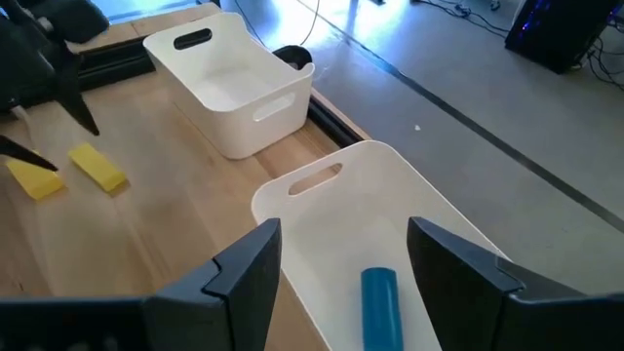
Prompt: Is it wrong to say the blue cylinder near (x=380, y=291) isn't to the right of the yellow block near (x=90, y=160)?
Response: yes

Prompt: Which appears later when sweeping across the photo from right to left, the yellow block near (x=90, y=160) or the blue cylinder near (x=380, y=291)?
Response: the yellow block

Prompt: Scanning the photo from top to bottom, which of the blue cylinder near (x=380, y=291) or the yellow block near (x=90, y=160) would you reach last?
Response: the blue cylinder

